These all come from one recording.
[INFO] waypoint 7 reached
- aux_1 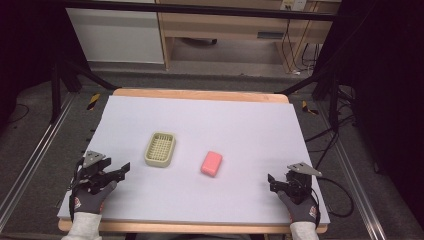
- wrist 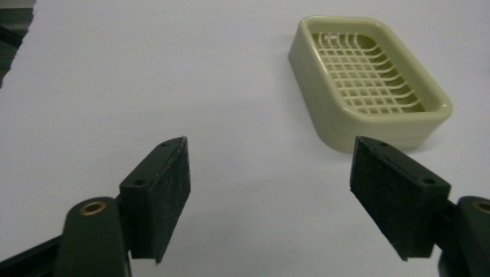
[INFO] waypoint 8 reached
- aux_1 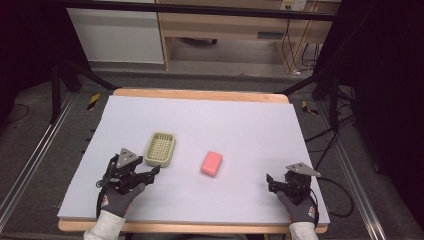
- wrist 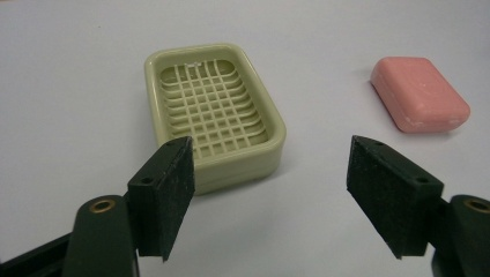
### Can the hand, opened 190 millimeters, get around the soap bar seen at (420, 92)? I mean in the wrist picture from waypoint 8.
Yes.

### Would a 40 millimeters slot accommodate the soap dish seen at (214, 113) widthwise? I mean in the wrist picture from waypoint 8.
No.

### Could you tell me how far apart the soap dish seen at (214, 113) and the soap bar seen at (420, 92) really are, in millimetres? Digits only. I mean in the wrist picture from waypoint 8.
171

